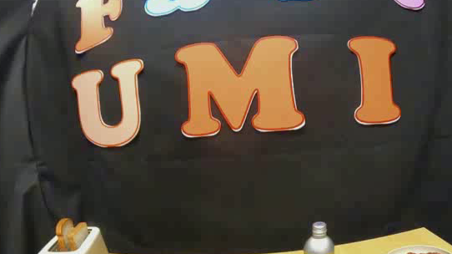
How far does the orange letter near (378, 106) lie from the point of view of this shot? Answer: Roughly 71.0 centimetres from the viewpoint.
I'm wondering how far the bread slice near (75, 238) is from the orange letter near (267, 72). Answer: It comes to 66.7 centimetres.
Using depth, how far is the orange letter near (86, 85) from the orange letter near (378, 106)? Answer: Roughly 91.0 centimetres in a straight line.
